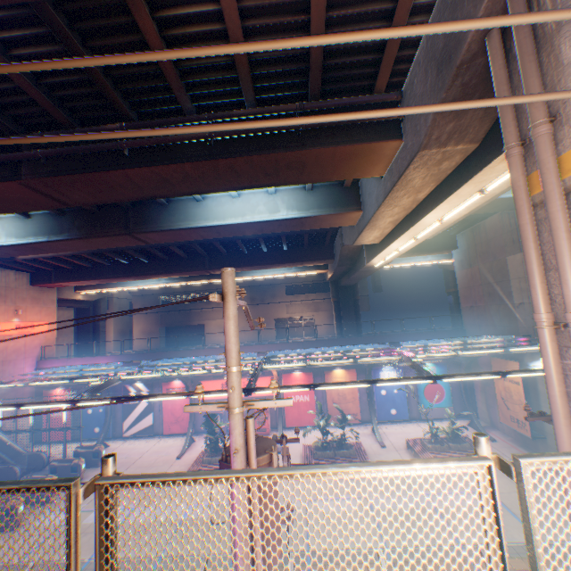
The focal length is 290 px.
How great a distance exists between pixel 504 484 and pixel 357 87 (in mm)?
19214

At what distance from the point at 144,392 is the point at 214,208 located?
1908 centimetres

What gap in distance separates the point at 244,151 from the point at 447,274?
33022 mm

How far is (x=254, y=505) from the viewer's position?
387cm

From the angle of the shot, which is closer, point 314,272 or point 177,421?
point 177,421

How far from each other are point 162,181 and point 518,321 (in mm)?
21206

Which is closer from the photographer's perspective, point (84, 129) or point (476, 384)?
point (84, 129)

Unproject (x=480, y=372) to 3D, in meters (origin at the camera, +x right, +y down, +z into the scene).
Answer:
(7.31, 3.26, 10.71)

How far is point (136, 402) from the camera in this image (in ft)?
80.9

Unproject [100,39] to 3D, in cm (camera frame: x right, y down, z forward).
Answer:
(-411, -545, 633)

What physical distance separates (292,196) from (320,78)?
6.44 metres

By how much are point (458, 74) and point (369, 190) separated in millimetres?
6312

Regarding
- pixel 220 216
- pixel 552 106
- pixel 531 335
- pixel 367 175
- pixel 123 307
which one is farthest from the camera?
pixel 123 307

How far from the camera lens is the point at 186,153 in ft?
27.2

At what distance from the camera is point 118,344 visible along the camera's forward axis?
47.2m

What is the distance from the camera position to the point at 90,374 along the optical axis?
25266mm

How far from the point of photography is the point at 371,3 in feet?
19.8

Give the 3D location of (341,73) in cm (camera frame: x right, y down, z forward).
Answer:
(146, -555, 748)

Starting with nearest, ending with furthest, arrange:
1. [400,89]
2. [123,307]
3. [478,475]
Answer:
[478,475] < [400,89] < [123,307]

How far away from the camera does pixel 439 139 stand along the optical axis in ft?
22.2

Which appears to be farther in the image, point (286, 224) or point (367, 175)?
point (286, 224)

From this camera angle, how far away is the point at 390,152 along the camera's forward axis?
8.52 metres

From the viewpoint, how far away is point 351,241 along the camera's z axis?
642 inches
